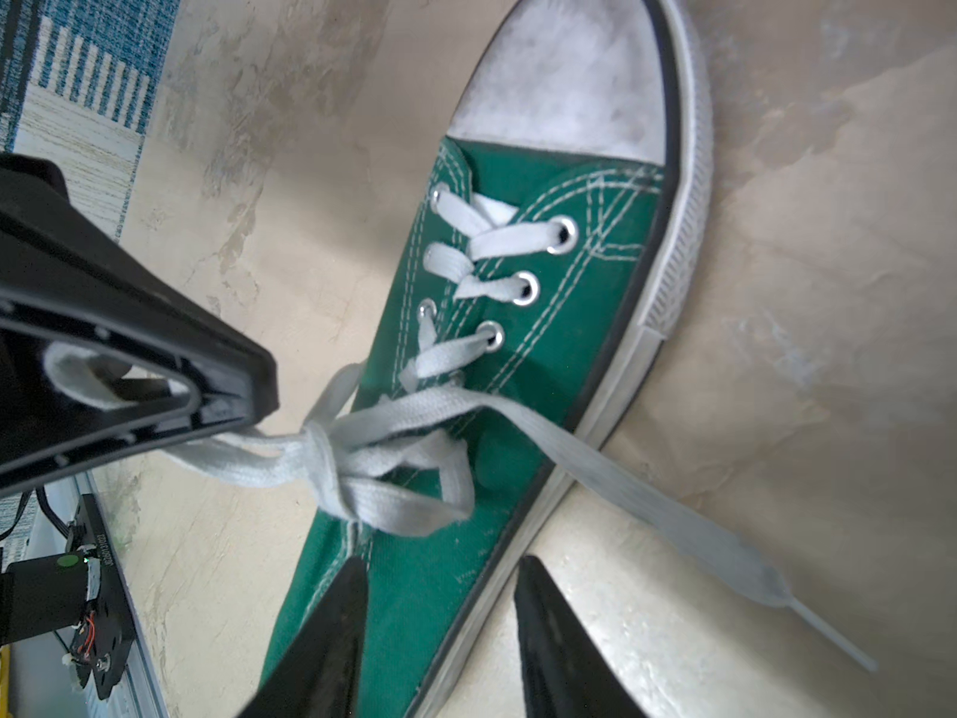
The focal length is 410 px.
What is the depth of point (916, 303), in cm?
9.3
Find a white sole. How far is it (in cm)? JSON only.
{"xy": [669, 280], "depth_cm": 10.7}
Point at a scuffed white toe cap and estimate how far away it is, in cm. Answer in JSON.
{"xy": [565, 88], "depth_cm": 10.9}
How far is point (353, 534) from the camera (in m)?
0.134
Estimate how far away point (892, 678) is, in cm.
8.9
